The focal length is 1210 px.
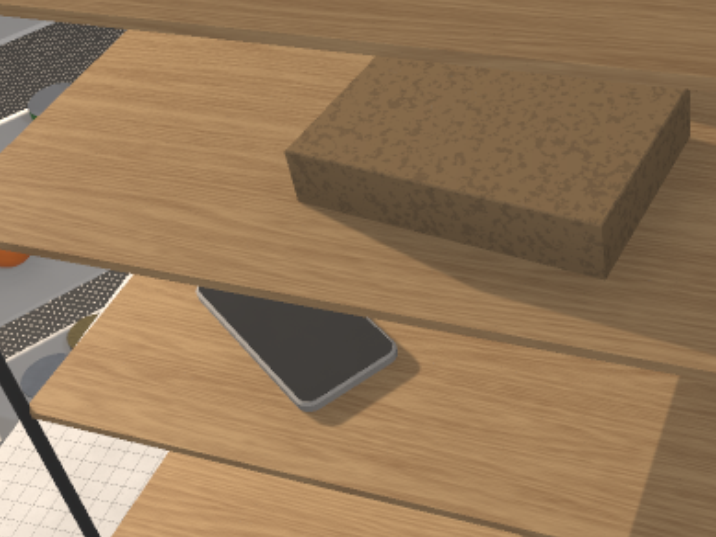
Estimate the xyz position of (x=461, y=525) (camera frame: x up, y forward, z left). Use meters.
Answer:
(-0.174, 0.829, -0.071)

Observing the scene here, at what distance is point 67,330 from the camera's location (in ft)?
7.25

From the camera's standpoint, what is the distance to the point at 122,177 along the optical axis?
67.9 cm

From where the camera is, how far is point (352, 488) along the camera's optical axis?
0.68 m

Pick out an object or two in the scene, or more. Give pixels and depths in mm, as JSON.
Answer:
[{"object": "phone", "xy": [302, 344], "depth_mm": 759}]

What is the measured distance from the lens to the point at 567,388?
70.2 centimetres

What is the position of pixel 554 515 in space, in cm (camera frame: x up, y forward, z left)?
(-13.1, 64.1, -10.4)

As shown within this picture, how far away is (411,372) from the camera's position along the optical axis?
0.74 m

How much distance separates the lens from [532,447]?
676mm

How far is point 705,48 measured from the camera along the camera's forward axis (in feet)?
1.35

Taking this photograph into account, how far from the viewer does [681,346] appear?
0.51 meters
